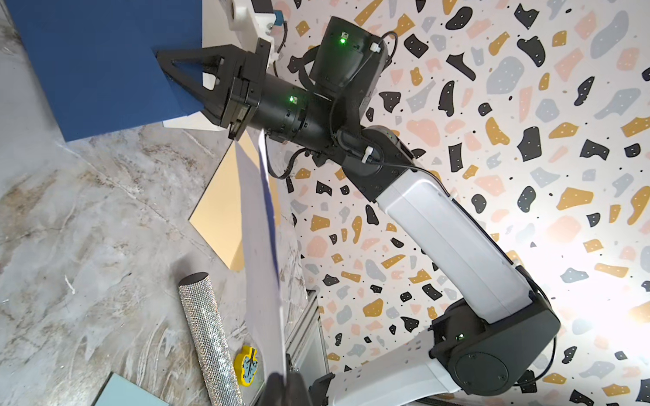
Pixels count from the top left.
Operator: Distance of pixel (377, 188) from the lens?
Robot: I'd say 12.6 in.
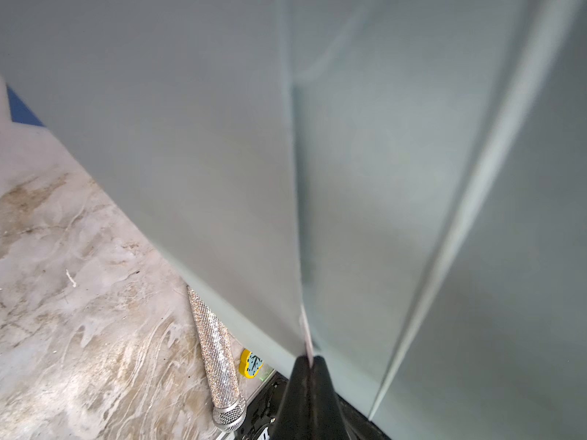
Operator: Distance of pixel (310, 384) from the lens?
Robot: I'd say 2.9 in.
